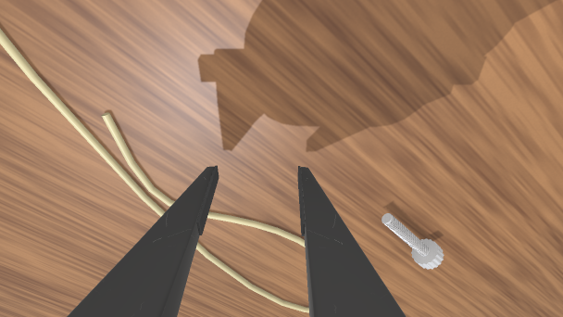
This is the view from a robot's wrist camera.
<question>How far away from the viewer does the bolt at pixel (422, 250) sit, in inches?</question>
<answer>The depth is 6.1in.</answer>
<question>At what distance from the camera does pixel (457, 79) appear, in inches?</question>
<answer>I'd estimate 4.5in.</answer>
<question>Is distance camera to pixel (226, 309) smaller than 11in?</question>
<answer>Yes.</answer>
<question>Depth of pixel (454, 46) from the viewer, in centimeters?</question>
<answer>The camera is 10.8cm from pixel (454, 46).</answer>
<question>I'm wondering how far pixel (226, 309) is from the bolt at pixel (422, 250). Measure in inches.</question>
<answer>approx 5.3in</answer>
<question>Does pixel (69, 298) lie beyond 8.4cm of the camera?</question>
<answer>Yes.</answer>
